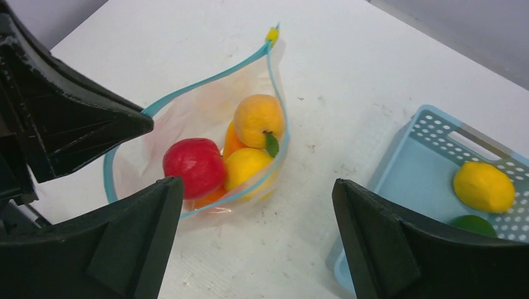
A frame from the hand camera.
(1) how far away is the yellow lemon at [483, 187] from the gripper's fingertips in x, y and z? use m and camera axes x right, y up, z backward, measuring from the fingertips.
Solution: (0.330, -0.038, -0.246)
